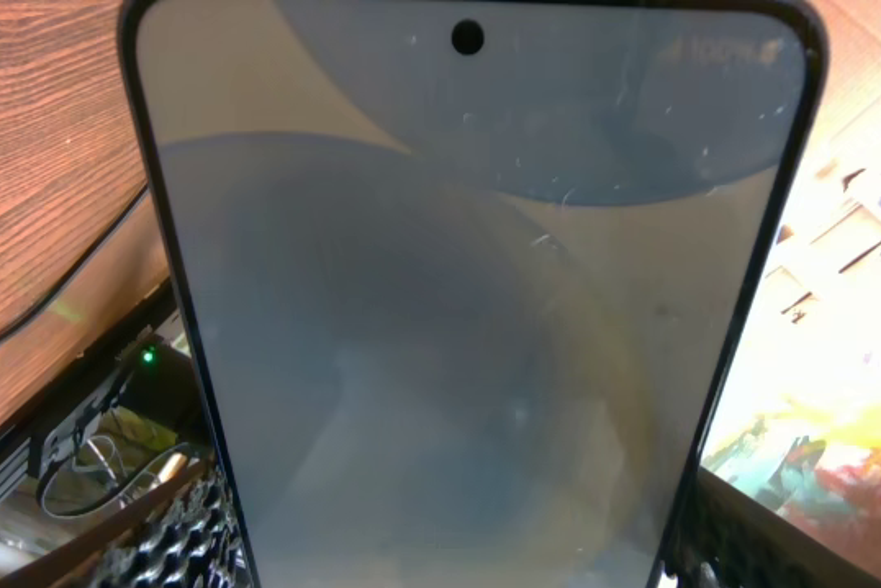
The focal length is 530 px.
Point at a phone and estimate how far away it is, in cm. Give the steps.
Location: (464, 330)
Edge pixels: (180, 294), (754, 294)
Apparent span = 754 - 180 = 574 px
Real span ~ 7.5 cm
Distance from the camera = focal length * real span / apparent span = 530 * 7.5 / 574 = 6.9 cm
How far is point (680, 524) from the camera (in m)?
0.09
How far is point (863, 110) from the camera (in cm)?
74.8
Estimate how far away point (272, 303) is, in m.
0.07
